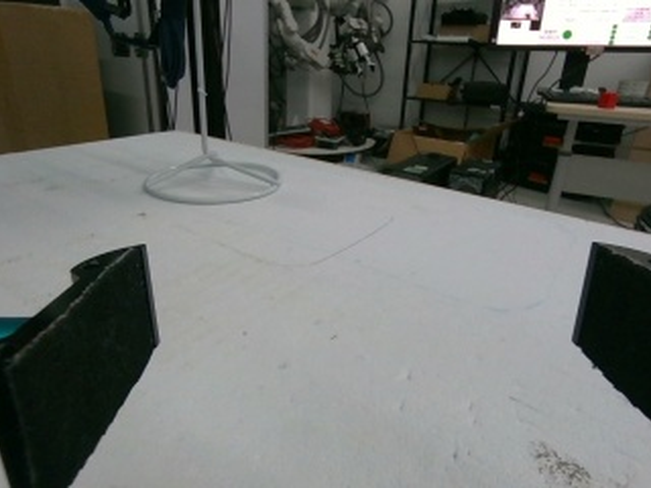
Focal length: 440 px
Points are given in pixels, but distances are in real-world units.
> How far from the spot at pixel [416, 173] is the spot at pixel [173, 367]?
Estimated: 1547 millimeters.
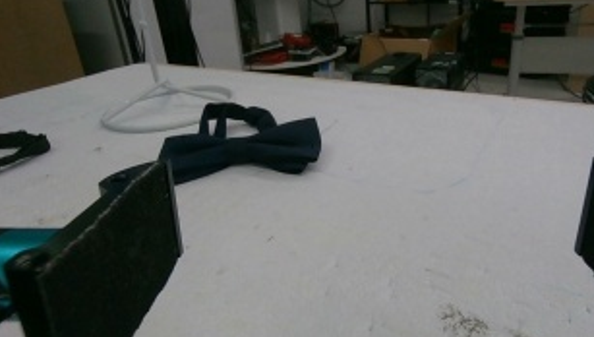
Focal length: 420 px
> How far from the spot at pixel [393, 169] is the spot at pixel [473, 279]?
Estimated: 113 millimeters.
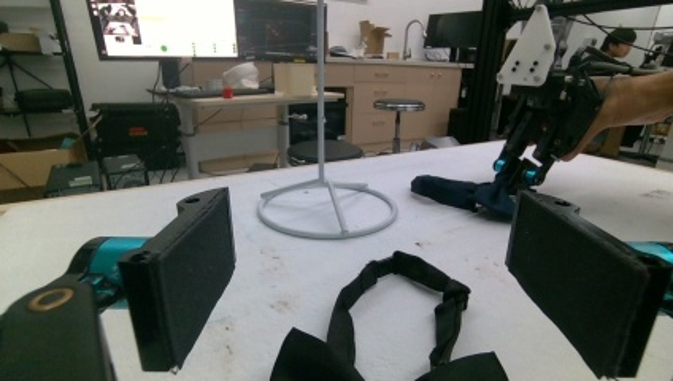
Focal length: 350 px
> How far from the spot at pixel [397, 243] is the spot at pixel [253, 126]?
Estimated: 1838 millimeters.
